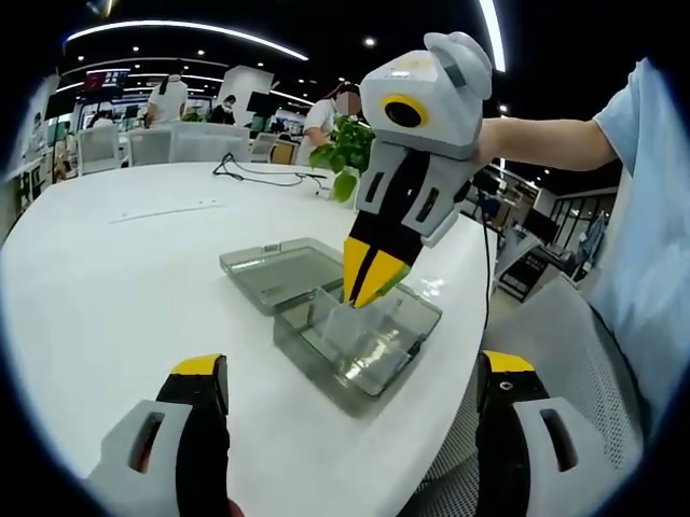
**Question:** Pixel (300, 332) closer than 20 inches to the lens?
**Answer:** yep

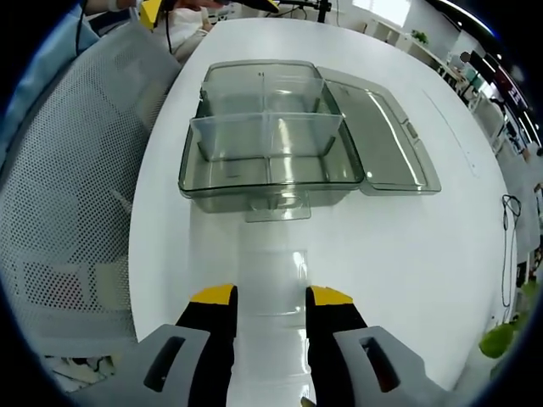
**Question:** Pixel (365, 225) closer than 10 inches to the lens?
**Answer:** yep

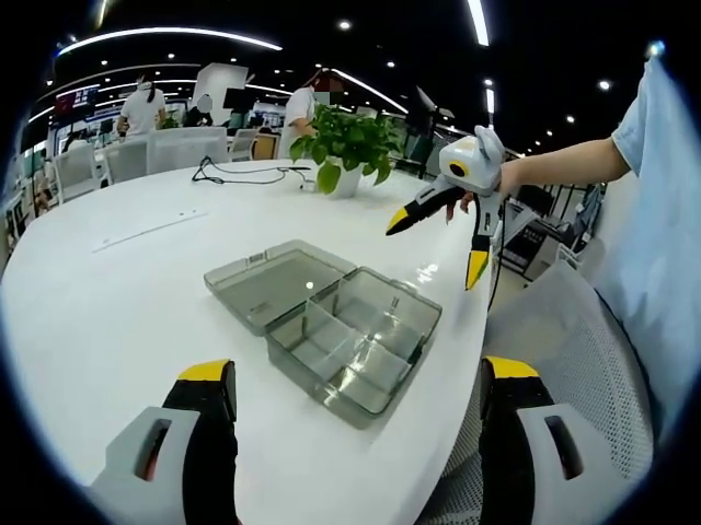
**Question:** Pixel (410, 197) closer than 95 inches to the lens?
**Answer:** yep

